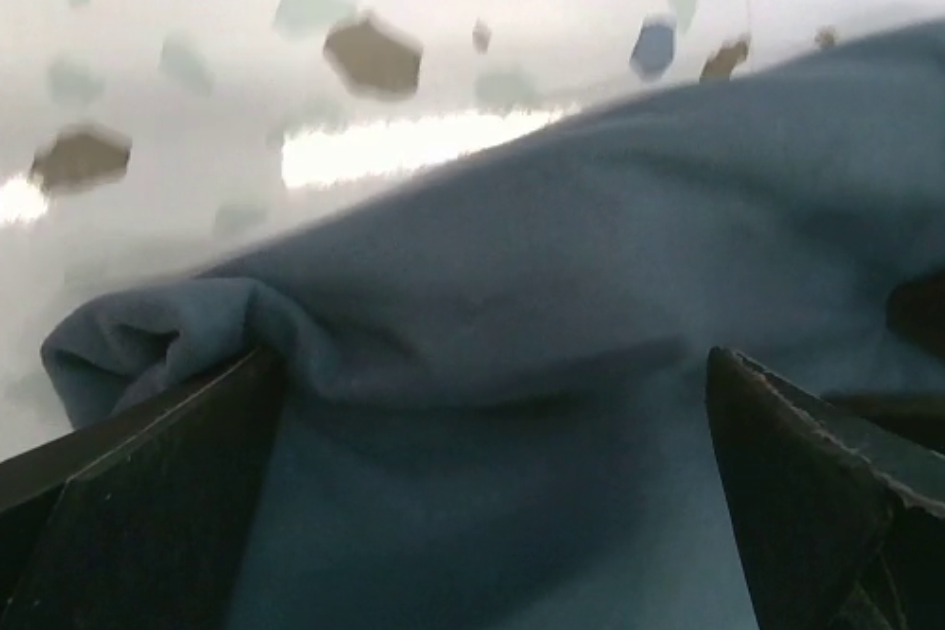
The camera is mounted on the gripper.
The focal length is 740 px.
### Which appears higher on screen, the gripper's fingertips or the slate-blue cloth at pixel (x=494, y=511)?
the gripper's fingertips

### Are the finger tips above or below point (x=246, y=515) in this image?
above

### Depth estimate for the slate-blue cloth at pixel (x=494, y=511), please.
16.3 centimeters

